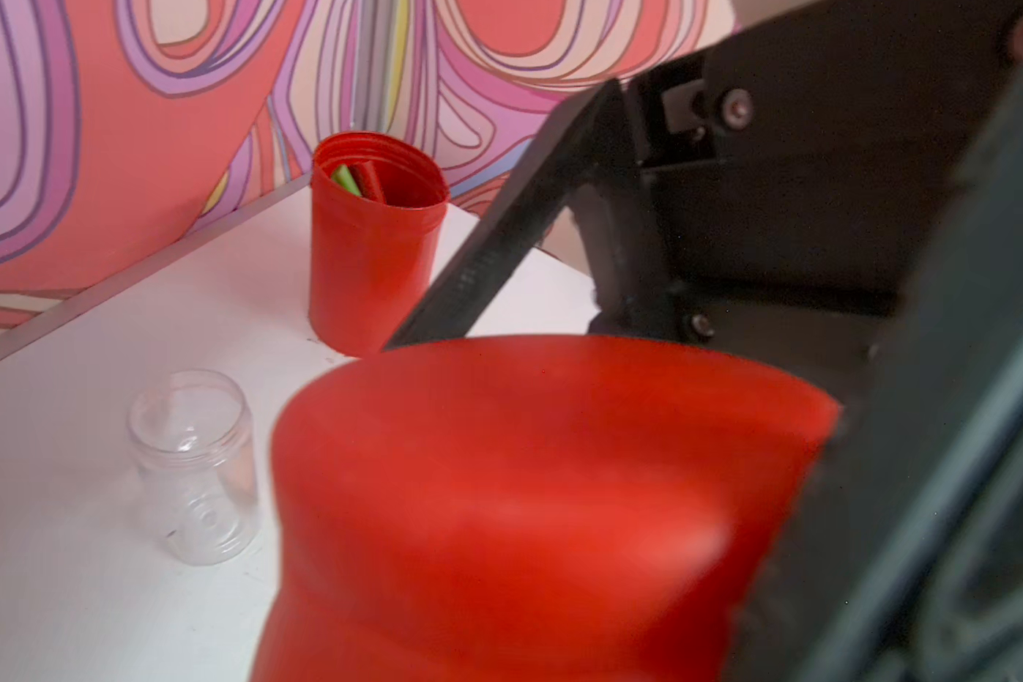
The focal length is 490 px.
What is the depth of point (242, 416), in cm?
25.8
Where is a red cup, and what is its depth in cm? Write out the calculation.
Pixel: (372, 241)
Endpoints: (311, 243), (436, 245)
Apparent size = √((436 − 311)² + (245 − 243)²) = 125 px
Actual size ≈ 9.8 cm
Depth = focal length × actual size / apparent size = 490 × 9.8 / 125 = 38.4 cm
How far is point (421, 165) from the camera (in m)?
0.432
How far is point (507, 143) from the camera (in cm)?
68.0
